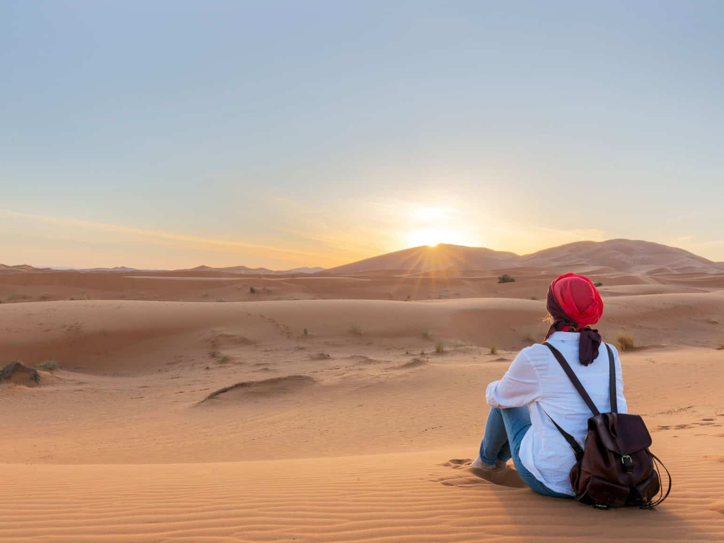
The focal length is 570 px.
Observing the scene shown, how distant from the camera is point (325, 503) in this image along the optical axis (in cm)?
406

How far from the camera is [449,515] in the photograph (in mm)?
3567

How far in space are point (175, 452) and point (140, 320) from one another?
41.8ft

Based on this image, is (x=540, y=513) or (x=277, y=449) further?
(x=277, y=449)

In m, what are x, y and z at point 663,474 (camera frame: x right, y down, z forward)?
(2.35, 1.58, 4.38)

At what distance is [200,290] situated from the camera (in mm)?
35909

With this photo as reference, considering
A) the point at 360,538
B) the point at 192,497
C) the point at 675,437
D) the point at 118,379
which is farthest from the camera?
the point at 118,379

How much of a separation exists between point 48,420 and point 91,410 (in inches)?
34.7

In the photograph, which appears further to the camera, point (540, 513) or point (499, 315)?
point (499, 315)

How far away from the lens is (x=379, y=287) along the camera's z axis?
3907 cm

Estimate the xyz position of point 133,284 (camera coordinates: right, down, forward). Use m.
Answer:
(-15.54, 0.91, 38.66)

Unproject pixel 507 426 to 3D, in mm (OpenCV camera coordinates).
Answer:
(1000, 1064, 3866)

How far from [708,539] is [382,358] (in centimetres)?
1281

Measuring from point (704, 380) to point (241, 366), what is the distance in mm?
10709

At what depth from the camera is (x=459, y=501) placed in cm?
383

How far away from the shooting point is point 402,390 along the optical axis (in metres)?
11.2

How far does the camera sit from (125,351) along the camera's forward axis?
17548mm

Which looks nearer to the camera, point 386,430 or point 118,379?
point 386,430

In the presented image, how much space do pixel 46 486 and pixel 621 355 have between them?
1341 centimetres

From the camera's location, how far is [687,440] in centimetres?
576

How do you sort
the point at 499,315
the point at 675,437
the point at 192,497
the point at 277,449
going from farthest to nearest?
the point at 499,315 → the point at 277,449 → the point at 675,437 → the point at 192,497

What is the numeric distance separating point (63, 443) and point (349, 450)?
15.2 feet

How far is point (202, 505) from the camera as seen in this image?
407cm
